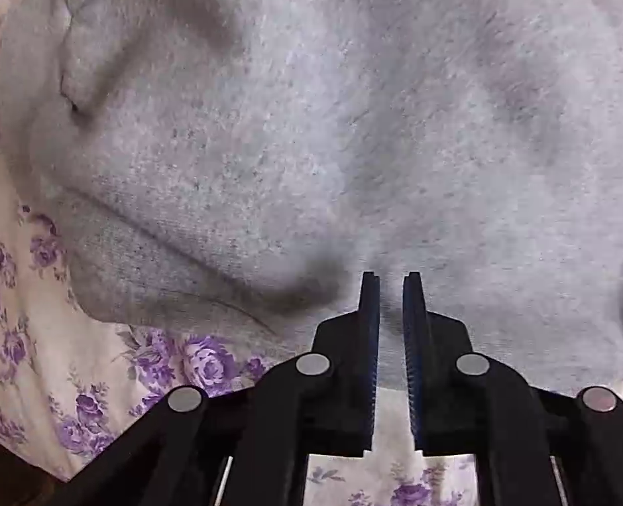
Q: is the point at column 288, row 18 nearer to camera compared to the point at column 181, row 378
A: Yes.
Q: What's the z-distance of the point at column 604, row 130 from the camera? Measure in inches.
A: About 5 inches.
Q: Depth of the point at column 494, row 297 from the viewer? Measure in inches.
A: About 6 inches.
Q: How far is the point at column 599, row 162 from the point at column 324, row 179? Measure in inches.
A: About 4 inches.
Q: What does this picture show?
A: A black two-fingered gripper is held over a piece of grey fabric lying on a cream cloth with purple flowers.
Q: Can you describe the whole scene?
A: A large piece of soft grey fabric, with some creases and folds, covers most of the view. Under it is a cream cloth printed with purple flowers, which shows at the left and along the bottom. The two black fingers of a gripper reach in from the bottom edge, with a narrow gap between their tips.
